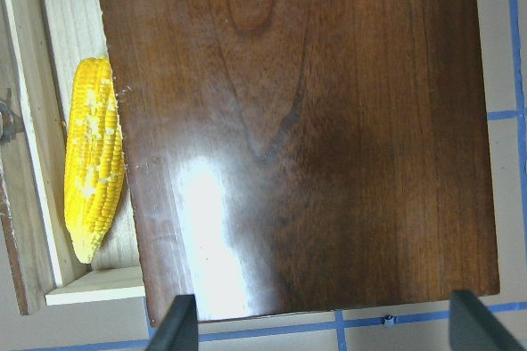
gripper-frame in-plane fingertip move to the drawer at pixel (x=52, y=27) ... 23.3 centimeters left, 14.8 centimeters up
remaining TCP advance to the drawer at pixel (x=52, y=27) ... 24.0 centimeters
